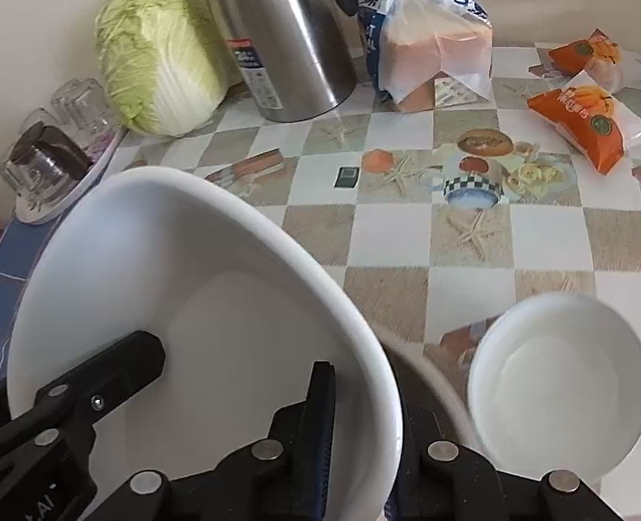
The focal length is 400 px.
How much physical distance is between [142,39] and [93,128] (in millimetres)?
286

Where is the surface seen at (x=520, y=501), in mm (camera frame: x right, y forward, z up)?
(39, 61, -49)

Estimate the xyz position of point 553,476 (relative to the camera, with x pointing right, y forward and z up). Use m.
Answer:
(0.047, 0.061, -0.044)

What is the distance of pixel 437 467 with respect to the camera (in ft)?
0.226

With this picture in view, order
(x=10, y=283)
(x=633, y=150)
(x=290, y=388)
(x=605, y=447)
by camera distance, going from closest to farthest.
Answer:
1. (x=290, y=388)
2. (x=605, y=447)
3. (x=633, y=150)
4. (x=10, y=283)

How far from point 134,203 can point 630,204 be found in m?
0.360

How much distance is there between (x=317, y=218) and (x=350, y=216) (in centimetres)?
3.0

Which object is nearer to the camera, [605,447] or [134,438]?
[134,438]

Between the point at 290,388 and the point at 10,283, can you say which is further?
the point at 10,283

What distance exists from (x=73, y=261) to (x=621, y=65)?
496mm

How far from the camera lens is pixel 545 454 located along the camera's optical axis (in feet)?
0.634

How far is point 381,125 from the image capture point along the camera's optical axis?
1.268 ft

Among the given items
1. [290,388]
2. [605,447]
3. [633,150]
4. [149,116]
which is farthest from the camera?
[149,116]

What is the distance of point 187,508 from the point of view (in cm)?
6.4

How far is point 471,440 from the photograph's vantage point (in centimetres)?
17.6

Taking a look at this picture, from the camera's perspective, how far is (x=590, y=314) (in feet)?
0.642

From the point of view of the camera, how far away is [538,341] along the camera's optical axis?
0.705 ft

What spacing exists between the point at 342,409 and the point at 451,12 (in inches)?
13.46

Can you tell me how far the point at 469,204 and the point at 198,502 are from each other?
0.995ft

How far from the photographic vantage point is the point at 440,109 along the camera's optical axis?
1.230ft

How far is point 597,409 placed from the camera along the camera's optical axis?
0.188 m

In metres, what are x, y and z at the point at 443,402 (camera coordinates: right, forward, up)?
(0.064, 0.191, -0.075)
